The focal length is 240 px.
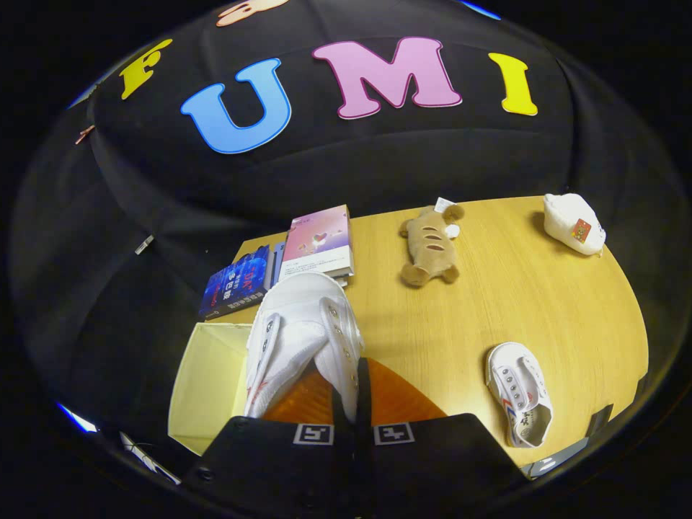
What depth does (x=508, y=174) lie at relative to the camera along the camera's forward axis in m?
0.61

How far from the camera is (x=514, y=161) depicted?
0.57 metres

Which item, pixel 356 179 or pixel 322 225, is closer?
pixel 322 225

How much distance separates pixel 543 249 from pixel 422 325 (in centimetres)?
37.7

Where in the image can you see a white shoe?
(300,339)

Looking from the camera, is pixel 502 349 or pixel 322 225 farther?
pixel 322 225

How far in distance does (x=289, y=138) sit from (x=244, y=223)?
40.5cm

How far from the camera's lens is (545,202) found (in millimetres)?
402

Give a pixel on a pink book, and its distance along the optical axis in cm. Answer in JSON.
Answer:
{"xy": [319, 241], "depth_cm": 52.2}

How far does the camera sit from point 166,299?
0.75 meters

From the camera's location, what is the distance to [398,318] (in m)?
0.43

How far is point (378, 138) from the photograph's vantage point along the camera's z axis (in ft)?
1.86

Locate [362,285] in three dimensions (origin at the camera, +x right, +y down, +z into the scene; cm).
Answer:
(3.6, 6.6, 51.6)

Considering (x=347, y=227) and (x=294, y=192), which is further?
(x=294, y=192)

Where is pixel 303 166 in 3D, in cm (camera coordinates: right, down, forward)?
(-12.6, -31.4, 64.3)

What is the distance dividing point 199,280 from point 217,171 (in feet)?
1.81

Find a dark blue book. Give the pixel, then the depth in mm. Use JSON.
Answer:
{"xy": [236, 285], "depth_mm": 555}

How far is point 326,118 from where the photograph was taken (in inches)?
20.57

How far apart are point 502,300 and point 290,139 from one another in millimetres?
689

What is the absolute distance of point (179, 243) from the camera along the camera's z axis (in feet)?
2.68
